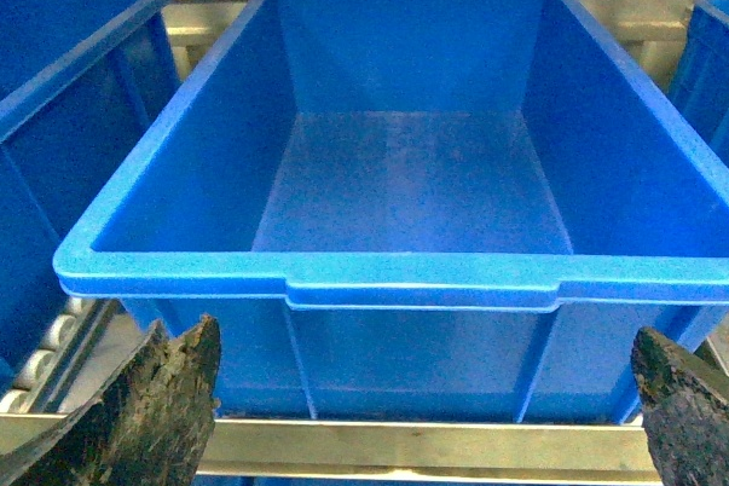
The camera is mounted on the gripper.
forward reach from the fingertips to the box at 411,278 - 9 centimeters
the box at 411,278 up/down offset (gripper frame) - down by 5 centimeters
